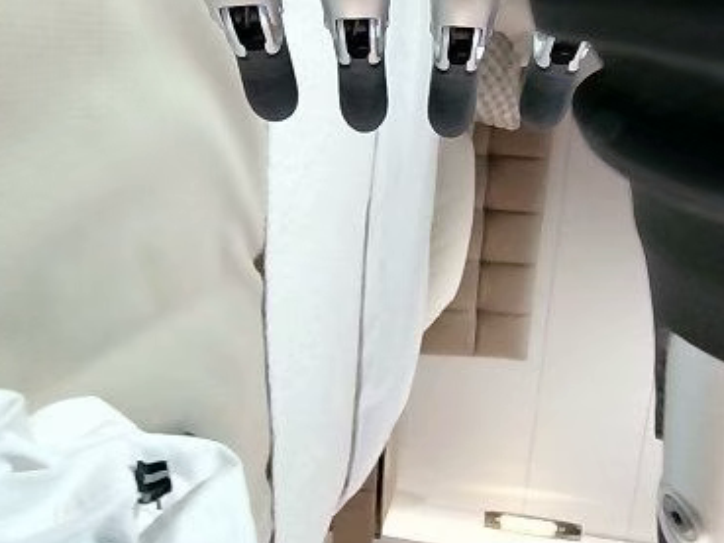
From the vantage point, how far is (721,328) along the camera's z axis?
0.222 feet

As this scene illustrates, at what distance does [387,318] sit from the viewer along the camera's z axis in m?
1.022

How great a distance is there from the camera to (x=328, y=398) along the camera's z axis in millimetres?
810

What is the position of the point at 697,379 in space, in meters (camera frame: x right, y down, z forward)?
(0.042, 0.014, 0.075)

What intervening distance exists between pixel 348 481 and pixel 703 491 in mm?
966

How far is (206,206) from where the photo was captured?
1.507 ft

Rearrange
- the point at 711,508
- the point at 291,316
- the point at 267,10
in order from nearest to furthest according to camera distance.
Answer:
the point at 711,508 < the point at 267,10 < the point at 291,316

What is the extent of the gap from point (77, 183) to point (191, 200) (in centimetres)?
11.4

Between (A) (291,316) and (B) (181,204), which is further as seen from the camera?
(A) (291,316)

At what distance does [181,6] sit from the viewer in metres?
0.404

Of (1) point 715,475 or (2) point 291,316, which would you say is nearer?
(1) point 715,475

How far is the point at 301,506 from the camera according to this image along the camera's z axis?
75.4 centimetres

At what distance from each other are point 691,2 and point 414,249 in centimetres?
108.1

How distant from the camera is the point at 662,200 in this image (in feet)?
0.217

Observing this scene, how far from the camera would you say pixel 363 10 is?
5.83 inches

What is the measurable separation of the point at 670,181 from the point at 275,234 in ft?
1.710

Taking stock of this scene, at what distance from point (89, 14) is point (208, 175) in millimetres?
152

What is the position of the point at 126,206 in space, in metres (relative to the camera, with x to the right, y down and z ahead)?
(-0.139, -0.039, 0.373)

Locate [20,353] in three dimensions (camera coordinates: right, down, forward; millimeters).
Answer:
(-164, 39, 309)

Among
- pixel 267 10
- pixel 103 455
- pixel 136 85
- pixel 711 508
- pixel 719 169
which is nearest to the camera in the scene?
pixel 719 169

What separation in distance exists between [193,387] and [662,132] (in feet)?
1.471

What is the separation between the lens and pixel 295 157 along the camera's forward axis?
0.593 meters

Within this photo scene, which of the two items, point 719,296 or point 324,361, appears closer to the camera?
point 719,296
